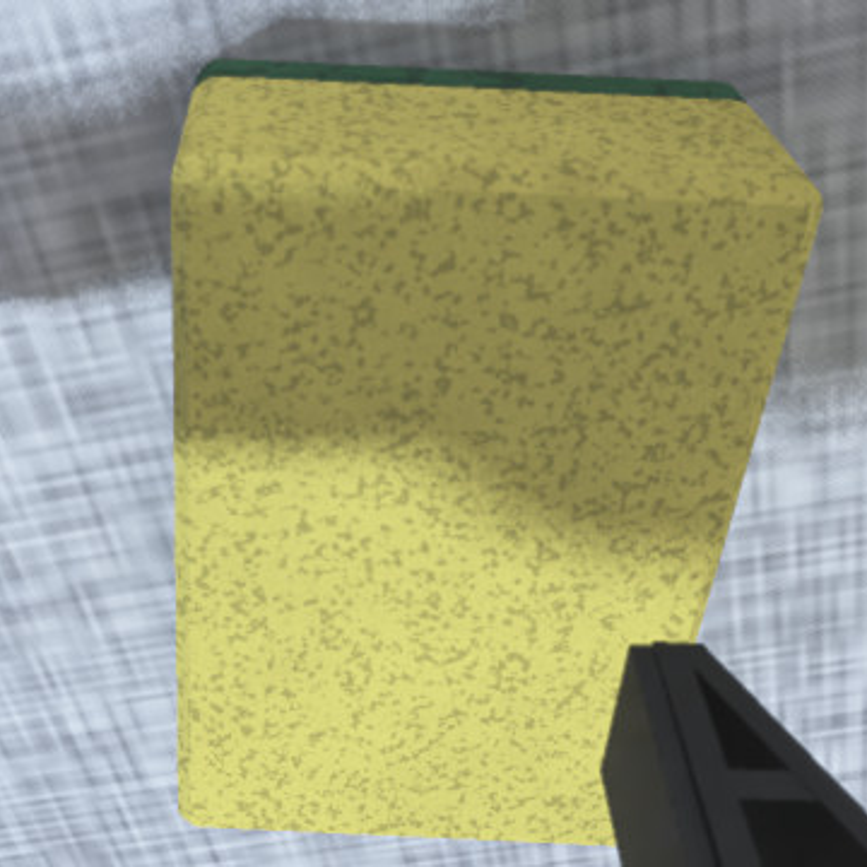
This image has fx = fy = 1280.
Are the gripper and pixel (x=692, y=461) aligned to within 4 cm? Reply YES or NO.
NO.

How far ahead of your fingertips is the sponge, counting only the way the gripper faces?
4.0 cm.

How far is the sponge laterally from where the fingertips are?
2.8 cm right.

